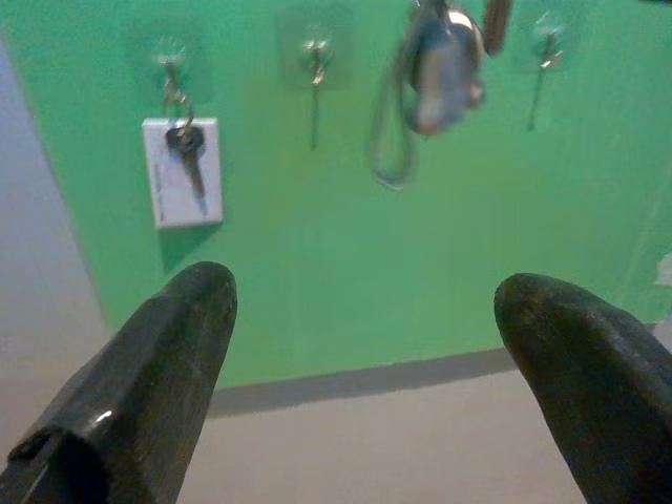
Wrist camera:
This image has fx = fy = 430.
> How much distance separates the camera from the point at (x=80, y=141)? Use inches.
Around 12.4 in.
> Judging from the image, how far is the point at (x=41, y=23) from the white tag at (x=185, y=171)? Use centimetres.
Approximately 12.6 cm.
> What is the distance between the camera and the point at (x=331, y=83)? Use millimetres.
Roughly 325 mm.
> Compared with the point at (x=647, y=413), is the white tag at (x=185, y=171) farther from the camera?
Yes.
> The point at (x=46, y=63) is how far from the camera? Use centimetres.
Depth: 28.7 cm.
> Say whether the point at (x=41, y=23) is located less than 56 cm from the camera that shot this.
Yes.
